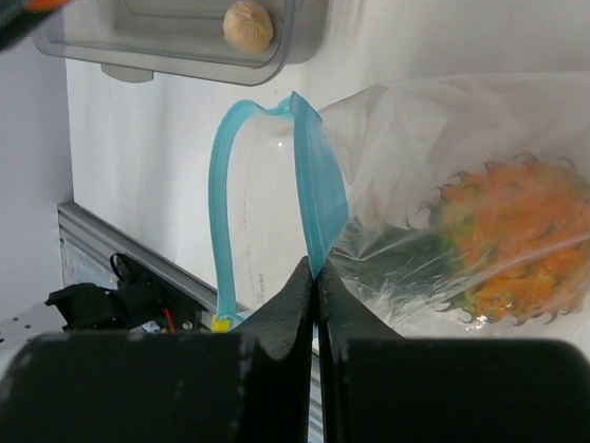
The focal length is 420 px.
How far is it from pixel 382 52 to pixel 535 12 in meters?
0.12

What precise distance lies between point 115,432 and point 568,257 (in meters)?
0.33

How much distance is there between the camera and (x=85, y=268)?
78.6 cm

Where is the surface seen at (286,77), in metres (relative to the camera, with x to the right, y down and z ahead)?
(-0.009, -0.147, 0.417)

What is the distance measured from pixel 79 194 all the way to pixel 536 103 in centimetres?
73.1

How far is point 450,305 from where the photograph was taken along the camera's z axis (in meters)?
0.32

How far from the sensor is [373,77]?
0.36 metres

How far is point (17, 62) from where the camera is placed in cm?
66.5

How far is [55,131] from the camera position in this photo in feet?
2.45

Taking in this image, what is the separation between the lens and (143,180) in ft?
2.02

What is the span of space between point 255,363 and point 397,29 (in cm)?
35.9

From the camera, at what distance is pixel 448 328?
13.32 inches

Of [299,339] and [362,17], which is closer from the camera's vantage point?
[299,339]

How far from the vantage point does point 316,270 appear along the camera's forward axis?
0.13 metres

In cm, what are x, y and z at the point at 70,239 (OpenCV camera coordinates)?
(-43.1, 3.4, 80.2)

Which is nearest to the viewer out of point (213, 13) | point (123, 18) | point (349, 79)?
point (349, 79)

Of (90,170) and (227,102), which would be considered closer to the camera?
(227,102)

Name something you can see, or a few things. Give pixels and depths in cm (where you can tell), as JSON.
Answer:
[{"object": "pineapple", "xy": [523, 239], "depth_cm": 28.7}, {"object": "light blue zipper", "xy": [325, 186]}]
